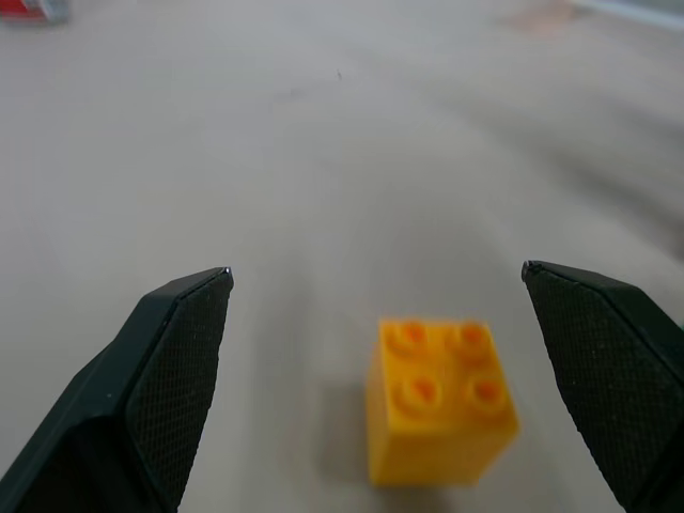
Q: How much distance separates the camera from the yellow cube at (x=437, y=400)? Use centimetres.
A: 10.4 centimetres.
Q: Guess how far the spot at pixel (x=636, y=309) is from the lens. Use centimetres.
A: 6.9 centimetres.
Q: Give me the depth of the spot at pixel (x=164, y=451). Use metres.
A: 0.063 metres.
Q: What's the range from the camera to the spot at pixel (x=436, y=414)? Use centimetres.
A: 10.2 centimetres.
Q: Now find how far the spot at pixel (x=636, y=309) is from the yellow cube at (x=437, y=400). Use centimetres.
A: 5.1 centimetres.
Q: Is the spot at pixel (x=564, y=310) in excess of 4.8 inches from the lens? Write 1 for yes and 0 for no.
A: 0
